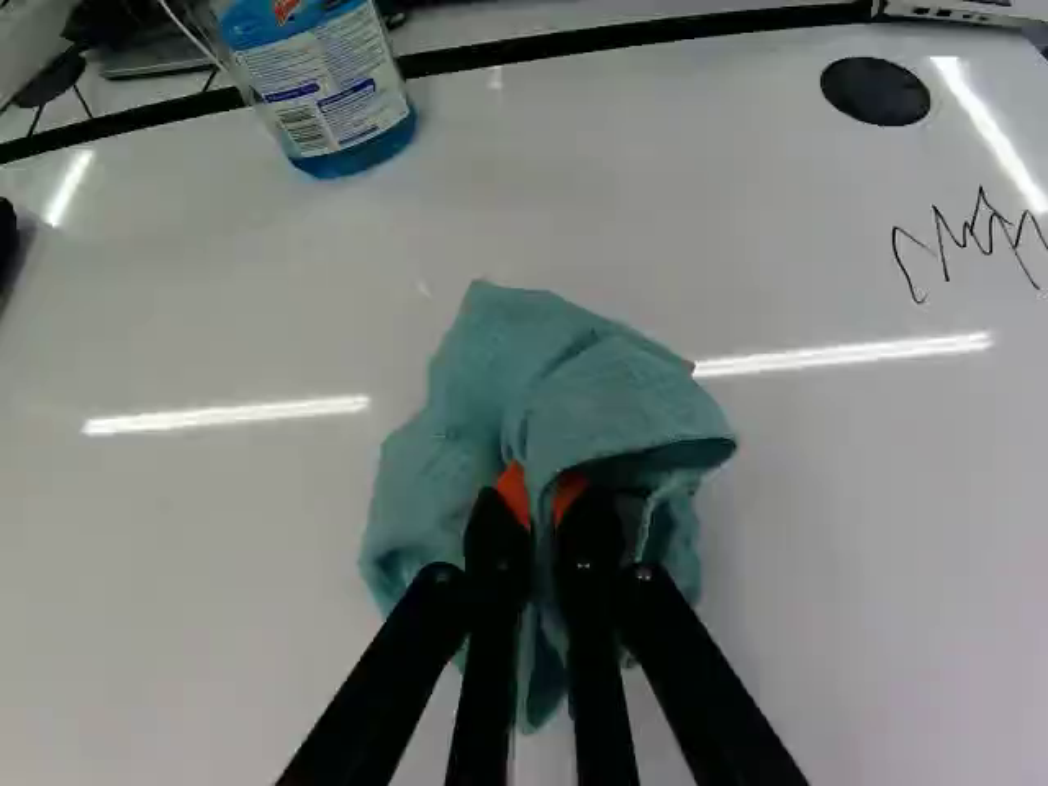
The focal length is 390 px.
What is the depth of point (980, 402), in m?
0.227
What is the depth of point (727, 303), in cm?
26.0
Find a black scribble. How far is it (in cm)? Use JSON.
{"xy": [966, 239], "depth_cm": 26.6}
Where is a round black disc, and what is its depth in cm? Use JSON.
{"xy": [876, 92], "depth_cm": 31.8}
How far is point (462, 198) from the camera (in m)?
0.307
